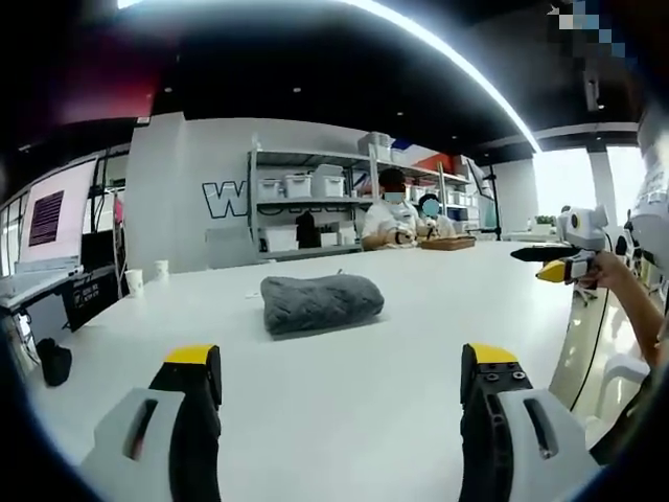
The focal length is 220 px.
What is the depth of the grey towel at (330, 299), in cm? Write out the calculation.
True span ≈ 19.4 cm
Edge pixels: (264, 307), (380, 293)
Span in pixels = √((380 - 264)² + (307 - 293)²) = 117 px
Distance from the camera = focal length · true span / span in pixels = 220 · 19.4 / 117 = 36.5 cm
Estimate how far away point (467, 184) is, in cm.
407.6
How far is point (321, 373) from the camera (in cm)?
22.4
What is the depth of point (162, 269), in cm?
72.8
